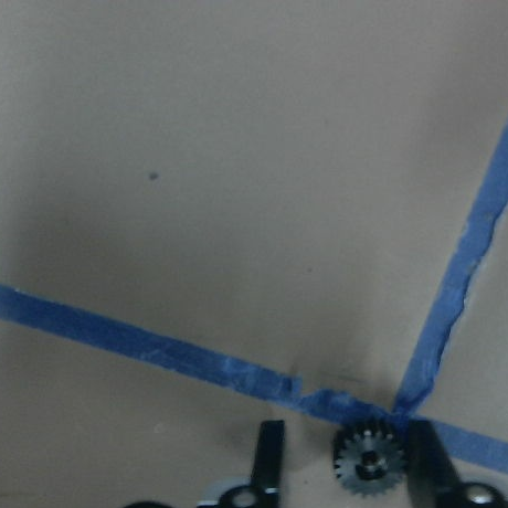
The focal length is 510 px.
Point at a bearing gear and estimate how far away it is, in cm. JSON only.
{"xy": [370, 455], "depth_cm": 15.2}
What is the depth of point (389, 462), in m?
0.151
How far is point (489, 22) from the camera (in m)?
0.136
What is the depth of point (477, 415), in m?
0.157
